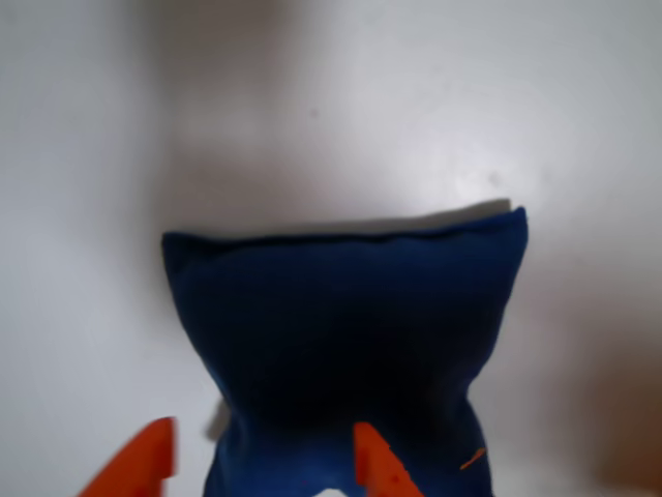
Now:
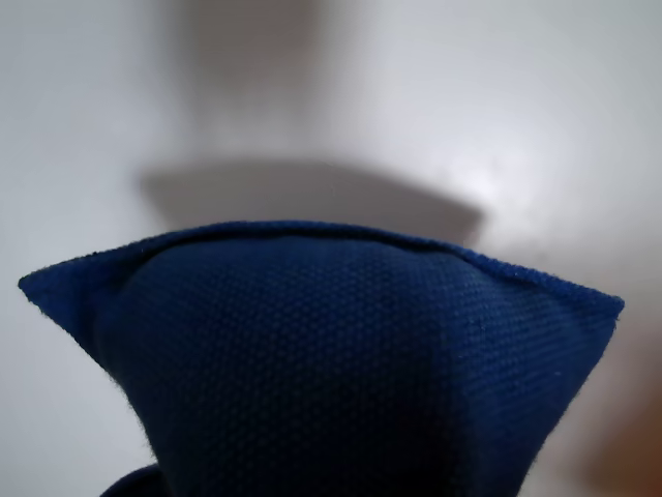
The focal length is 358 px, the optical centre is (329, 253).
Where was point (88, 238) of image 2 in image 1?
[105, 230]
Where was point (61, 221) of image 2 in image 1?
[76, 211]
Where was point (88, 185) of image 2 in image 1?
[109, 175]
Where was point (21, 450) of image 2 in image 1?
[16, 451]
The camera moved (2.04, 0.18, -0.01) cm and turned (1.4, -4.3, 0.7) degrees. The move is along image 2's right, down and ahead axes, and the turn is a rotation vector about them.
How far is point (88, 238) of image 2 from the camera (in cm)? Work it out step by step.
Match in image 1: (105, 230)
Lens distortion: small
Without the rotation = (105, 230) rotated by (-1.4, 4.3, -0.7) degrees = (141, 242)
Disparity in x = 141 - 88 = 53 px
Pixels from centre = 141 - 329 = -188 px
Depth = (focal length * move right - pixels from centre * move ahead) / disparity = (358 * 2.04 - (-188) * (-0.01)) / 53 = (730.32 - 1.88) / 53 = 728.44 / 53 = 13.7 cm
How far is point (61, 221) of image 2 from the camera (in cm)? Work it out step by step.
Match in image 1: (76, 211)
Lens distortion: small
Without the rotation = (76, 211) rotated by (-1.4, 4.3, -0.7) degrees = (114, 224)
Disparity in x = 114 - 61 = 53 px
Pixels from centre = 114 - 329 = -215 px
Depth = (focal length * move right - pixels from centre * move ahead) / disparity = (358 * 2.04 - (-215) * (-0.01)) / 53 = (730.32 - 2.15) / 53 = 728.17 / 53 = 13.7 cm
